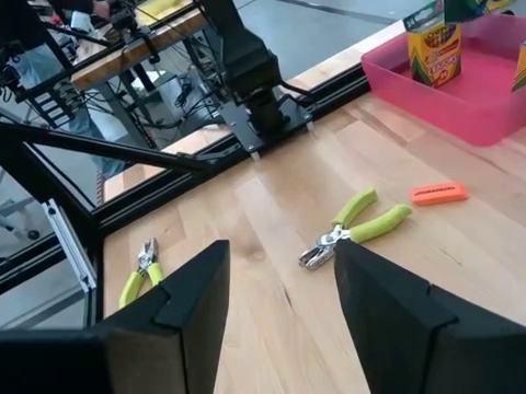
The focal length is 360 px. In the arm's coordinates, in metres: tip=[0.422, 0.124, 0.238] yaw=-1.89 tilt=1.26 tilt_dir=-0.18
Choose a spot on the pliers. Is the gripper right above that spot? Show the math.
Pliers: at (365, 231)
Where the gripper would land: below the image
Offset right in the image ≈ 0.025 m
Offset up in the image ≈ 0.203 m
Image right, in the arm's axes = (cos(yaw), sin(yaw)) = (cos(-1.89), sin(-1.89)) = (-0.314, -0.949)
Image up, in the arm's axes = (-sin(yaw), cos(yaw)) = (0.949, -0.314)
Move = offset right × image right + offset up × image up = 0.025 × (-0.314, -0.949) + 0.203 × (0.949, -0.314) = (0.185, -0.087) m
Goal = tip + move = (0.422, 0.124) + (0.185, -0.087) = (0.607, 0.037) m
Length of the move = √(0.185² + (-0.087)²) = 0.204 m
Lined up (within 0.02 m)? 0.204 ≥ 0.02, so no
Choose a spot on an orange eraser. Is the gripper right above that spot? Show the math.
Orange eraser: at (441, 193)
Where the gripper would land: below the image
Offset right in the image ≈ 0.116 m
Offset up in the image ≈ 0.234 m
Image right, in the arm's axes = (cos(yaw), sin(yaw)) = (cos(-1.89), sin(-1.89)) = (-0.314, -0.949)
Image up, in the arm's axes = (-sin(yaw), cos(yaw)) = (0.949, -0.314)
Move = offset right × image right + offset up × image up = 0.116 × (-0.314, -0.949) + 0.234 × (0.949, -0.314) = (0.186, -0.184) m
Goal = tip + move = (0.422, 0.124) + (0.186, -0.184) = (0.608, -0.060) m
Length of the move = √(0.186² + (-0.184)²) = 0.262 m
Lined up (within 0.02 m)? 0.262 ≥ 0.02, so no
